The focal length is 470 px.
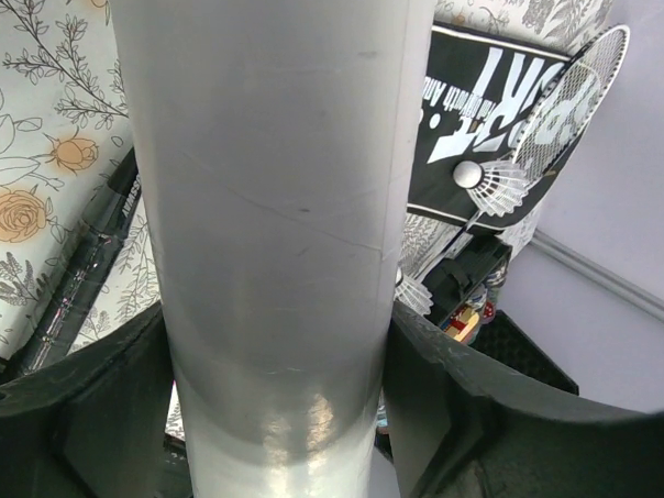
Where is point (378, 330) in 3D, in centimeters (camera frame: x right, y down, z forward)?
(1.1, 1.9, 11.1)

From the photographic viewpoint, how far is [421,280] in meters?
0.639

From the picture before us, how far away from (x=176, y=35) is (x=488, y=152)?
0.508 metres

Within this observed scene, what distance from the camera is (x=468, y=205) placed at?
58.5cm

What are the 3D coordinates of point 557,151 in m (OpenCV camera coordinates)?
(0.328, -0.143, 0.718)

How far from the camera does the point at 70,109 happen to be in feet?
0.636

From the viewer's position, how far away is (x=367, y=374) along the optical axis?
11.4 centimetres

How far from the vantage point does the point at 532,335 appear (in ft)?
3.175

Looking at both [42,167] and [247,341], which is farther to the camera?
[42,167]

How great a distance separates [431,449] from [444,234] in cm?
53.9

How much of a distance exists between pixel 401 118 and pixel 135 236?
212mm

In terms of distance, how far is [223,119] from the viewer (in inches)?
2.95

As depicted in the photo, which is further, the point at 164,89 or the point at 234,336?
the point at 234,336

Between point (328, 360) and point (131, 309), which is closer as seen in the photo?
point (328, 360)

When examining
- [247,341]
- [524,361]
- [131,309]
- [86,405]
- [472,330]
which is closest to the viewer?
[86,405]

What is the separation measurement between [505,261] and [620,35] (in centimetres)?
32.0

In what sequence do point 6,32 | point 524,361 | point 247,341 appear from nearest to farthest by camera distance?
point 247,341, point 6,32, point 524,361

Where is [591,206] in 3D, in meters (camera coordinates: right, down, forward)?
(0.467, -0.077, 0.892)

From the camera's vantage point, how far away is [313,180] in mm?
82

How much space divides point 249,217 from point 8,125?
156mm

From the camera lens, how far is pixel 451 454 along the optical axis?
0.087m

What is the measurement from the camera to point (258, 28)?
0.225 feet

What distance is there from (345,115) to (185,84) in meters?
0.026
